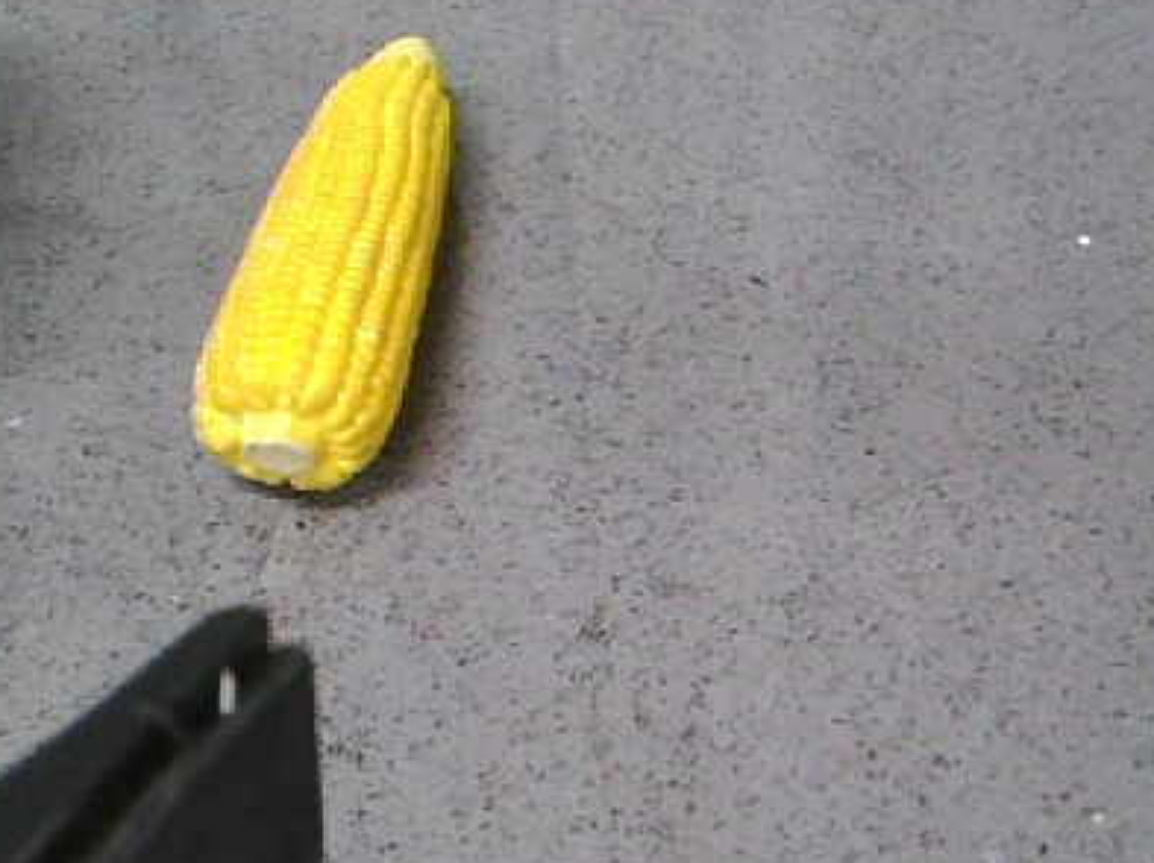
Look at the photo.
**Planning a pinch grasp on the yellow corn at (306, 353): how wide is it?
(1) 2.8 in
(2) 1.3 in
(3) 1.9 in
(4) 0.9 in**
3

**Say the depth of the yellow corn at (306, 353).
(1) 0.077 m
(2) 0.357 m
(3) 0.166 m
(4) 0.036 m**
2

